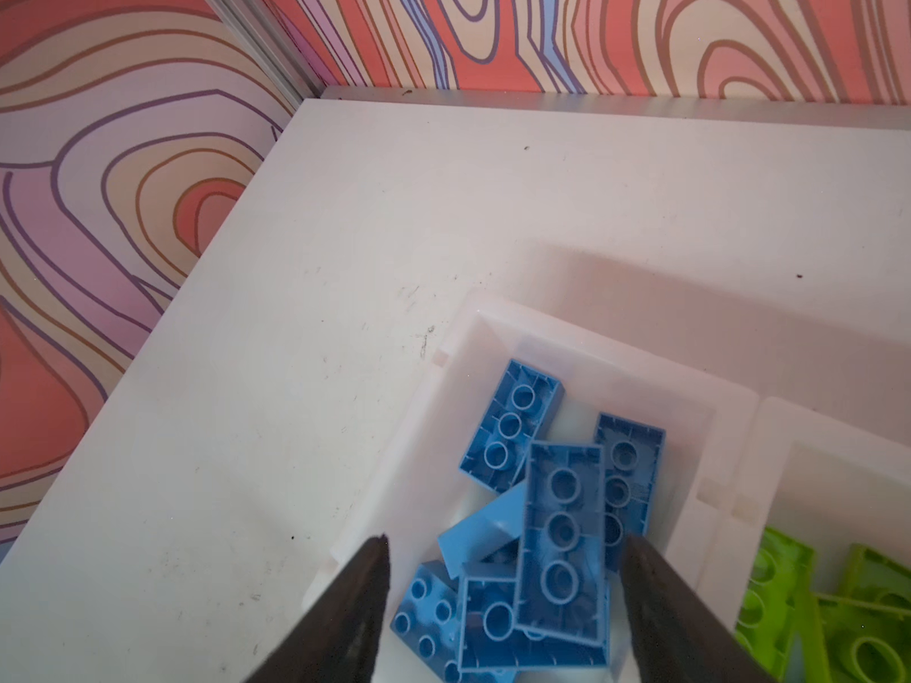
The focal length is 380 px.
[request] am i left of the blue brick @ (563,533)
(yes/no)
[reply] Yes.
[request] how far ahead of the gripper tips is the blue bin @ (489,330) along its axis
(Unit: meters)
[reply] Close to 0.104 meters.
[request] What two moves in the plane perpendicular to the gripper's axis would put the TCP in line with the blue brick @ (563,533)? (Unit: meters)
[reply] Move 0.026 meters right and 0.044 meters down.
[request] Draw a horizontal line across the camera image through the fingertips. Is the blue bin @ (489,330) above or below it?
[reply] In the camera image, the blue bin @ (489,330) is above the fingertips.
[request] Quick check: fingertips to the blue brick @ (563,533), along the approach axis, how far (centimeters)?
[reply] 4.1 centimeters or so.
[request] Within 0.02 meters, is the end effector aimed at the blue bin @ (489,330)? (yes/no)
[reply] Yes.
